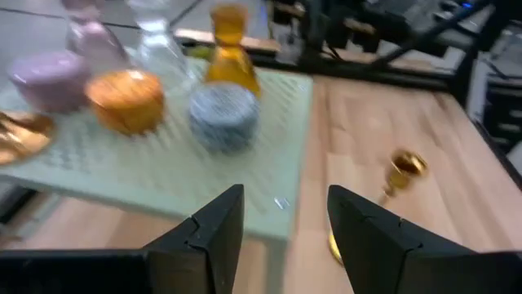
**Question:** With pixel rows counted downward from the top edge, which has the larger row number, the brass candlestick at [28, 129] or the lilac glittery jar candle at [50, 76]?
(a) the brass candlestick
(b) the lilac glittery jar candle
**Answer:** a

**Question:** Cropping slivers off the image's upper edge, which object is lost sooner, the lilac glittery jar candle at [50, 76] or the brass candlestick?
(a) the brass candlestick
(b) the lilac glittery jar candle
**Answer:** b

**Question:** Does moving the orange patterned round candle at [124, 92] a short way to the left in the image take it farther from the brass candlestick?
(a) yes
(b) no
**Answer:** b

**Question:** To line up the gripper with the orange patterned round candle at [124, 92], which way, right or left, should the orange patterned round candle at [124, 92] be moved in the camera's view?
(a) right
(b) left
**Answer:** a

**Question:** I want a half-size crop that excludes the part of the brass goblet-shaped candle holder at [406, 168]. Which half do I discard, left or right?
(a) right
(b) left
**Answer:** a

